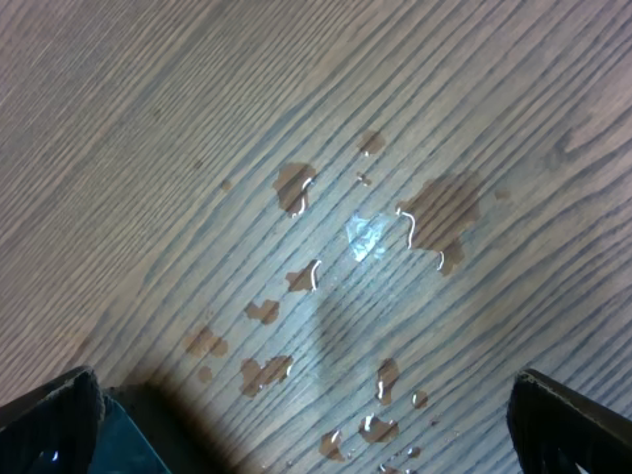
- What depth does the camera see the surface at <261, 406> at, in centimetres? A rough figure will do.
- Roughly 24 cm.
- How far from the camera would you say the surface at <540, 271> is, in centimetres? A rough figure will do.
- Estimated at 21 cm.
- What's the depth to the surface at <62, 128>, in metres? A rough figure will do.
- 0.28 m from the camera.
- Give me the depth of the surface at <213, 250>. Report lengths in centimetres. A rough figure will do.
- 25 cm.
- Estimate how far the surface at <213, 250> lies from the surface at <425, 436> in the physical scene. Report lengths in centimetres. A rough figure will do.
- They're about 15 cm apart.
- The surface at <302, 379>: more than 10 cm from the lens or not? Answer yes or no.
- yes
